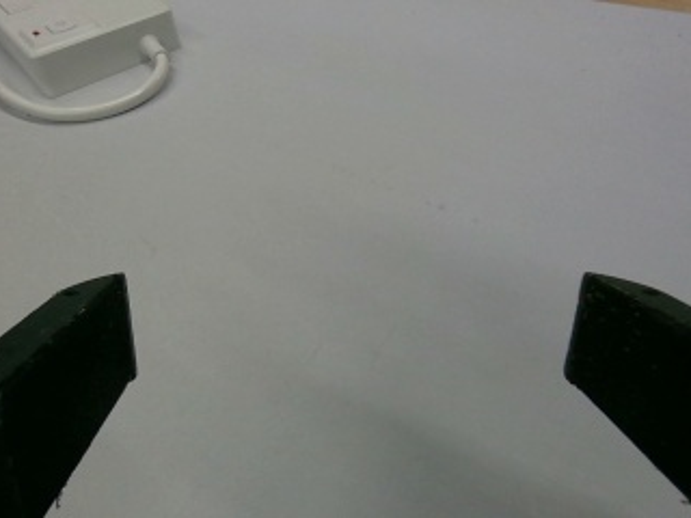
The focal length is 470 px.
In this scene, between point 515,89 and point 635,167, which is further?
point 515,89

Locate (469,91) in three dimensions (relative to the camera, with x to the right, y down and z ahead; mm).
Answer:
(65, -89, 254)

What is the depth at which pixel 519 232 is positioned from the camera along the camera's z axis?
19.1 cm

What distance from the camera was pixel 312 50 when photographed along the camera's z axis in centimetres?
28.2

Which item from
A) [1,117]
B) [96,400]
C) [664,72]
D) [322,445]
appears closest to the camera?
[96,400]

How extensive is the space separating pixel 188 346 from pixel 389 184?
108mm

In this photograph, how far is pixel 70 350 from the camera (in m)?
0.067

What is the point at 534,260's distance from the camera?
0.596 feet

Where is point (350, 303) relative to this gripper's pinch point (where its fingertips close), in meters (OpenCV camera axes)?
(0.002, 0.009, 0.054)

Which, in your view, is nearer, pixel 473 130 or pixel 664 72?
pixel 473 130

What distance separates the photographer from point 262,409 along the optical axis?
0.142 meters

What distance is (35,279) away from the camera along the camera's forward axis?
17.0 centimetres

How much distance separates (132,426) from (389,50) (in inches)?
9.63

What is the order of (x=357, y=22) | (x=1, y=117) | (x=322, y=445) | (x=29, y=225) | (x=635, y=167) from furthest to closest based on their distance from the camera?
(x=357, y=22)
(x=1, y=117)
(x=635, y=167)
(x=29, y=225)
(x=322, y=445)

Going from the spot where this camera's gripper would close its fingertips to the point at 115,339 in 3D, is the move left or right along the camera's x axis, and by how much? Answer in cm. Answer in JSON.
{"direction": "left", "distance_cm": 4.0}

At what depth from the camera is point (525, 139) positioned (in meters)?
0.228

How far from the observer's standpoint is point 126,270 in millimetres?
174

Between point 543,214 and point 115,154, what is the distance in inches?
7.67

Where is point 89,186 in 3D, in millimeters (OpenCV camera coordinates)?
(-116, -33, 203)

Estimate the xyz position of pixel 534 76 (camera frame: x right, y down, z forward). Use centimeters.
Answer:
(10.2, -10.0, 26.4)

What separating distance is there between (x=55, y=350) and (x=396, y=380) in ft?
0.347

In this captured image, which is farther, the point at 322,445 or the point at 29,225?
the point at 29,225

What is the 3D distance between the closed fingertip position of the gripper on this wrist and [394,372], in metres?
0.051

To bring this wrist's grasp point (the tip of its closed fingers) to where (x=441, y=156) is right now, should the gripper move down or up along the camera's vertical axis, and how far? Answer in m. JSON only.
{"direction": "up", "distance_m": 0.054}

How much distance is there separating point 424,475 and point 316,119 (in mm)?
172

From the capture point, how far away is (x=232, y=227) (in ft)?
0.620

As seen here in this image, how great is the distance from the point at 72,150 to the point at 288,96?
114 mm
